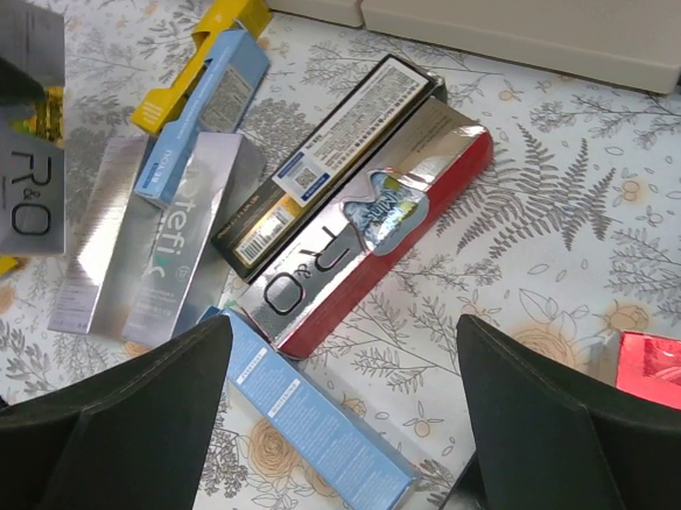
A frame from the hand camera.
[INFO] distance from pixel (x=447, y=186) to pixel (x=464, y=140) (meters): 0.03
[INFO] range pixel (x=356, y=202) to pixel (x=620, y=146) (meters): 0.17
[INFO] estimated depth of pixel (x=290, y=469) (meters): 0.29
[INFO] pixel (x=356, y=202) z-depth (meters): 0.29
